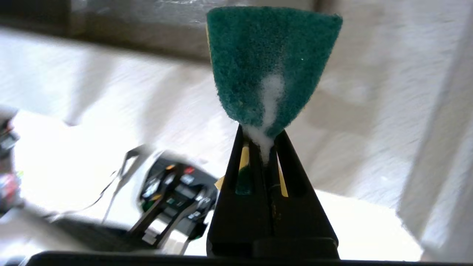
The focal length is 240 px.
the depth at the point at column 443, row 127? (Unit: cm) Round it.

20 centimetres

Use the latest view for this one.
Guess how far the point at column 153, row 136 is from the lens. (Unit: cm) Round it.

27 centimetres

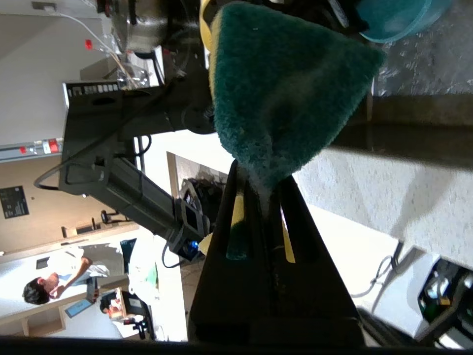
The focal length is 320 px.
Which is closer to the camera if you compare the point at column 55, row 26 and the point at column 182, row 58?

the point at column 182, row 58

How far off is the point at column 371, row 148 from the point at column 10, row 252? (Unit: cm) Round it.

290 centimetres

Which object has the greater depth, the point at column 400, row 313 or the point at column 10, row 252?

the point at column 10, row 252

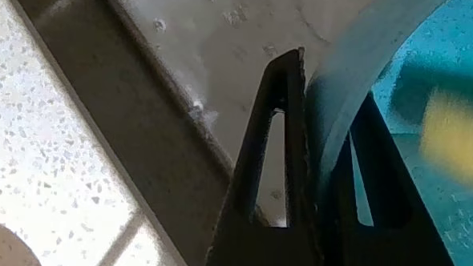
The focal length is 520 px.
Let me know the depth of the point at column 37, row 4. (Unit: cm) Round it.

31 centimetres

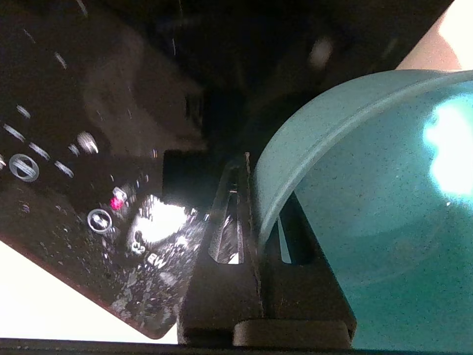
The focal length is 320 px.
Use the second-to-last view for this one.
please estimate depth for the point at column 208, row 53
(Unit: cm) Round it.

46 centimetres

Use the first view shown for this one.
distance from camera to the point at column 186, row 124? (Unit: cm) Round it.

26 centimetres

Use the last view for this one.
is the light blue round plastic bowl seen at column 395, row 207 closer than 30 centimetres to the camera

yes

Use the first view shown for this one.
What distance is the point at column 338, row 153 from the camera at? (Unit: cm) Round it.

24 centimetres

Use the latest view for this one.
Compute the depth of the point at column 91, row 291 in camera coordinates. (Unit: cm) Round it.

17 centimetres

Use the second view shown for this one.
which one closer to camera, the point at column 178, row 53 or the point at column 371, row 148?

the point at column 371, row 148

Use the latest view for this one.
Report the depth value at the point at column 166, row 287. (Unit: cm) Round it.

18 centimetres

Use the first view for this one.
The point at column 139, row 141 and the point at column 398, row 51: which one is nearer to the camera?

the point at column 398, row 51

